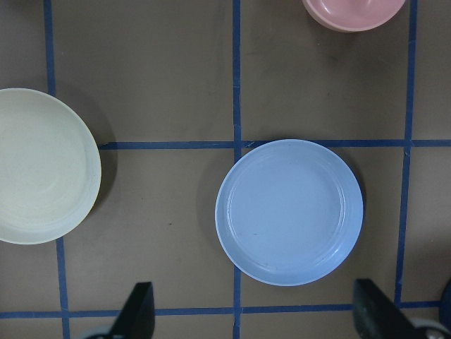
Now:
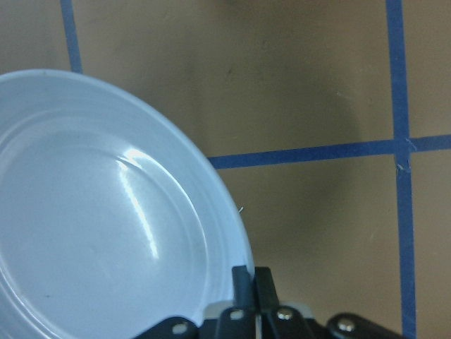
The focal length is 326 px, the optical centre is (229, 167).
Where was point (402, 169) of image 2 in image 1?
[406, 154]
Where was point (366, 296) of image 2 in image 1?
[383, 221]
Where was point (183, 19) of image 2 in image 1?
[307, 63]
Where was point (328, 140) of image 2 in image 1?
[374, 136]
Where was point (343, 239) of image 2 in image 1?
[375, 189]
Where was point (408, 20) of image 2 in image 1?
[415, 83]
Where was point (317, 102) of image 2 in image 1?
[370, 116]
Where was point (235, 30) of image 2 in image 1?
[334, 73]
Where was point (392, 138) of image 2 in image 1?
[403, 138]
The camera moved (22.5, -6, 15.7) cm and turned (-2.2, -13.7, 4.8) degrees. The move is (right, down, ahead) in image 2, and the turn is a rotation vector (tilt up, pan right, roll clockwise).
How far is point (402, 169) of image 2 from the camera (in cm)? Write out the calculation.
Same point in image 1: (406, 154)
Lens distortion: small
With the camera's turn undone = (406, 154) rotated by (2.2, 13.7, -4.8) degrees = (523, 117)
Shift in x = 523 − 402 = 121 px
Pixels from centre = 523 − 229 = 294 px
Depth = (focal length × move right − pixels from centre × move ahead) ÷ shift = (326 × 22.5 − 294 × 15.7) ÷ 121 = (7335 − 4615.8) ÷ 121 = 2719.2 ÷ 121 = 22.5 cm
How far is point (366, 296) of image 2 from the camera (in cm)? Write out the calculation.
Same point in image 1: (383, 221)
Lens distortion: small
With the camera's turn undone = (383, 221) rotated by (2.2, 13.7, -4.8) degrees = (496, 197)
Shift in x = 496 − 366 = 130 px
Pixels from centre = 496 − 229 = 267 px
Depth = (focal length × move right − pixels from centre × move ahead) ÷ shift = (326 × 22.5 − 267 × 15.7) ÷ 130 = (7335 − 4191.9) ÷ 130 = 3143.1 ÷ 130 = 24.2 cm
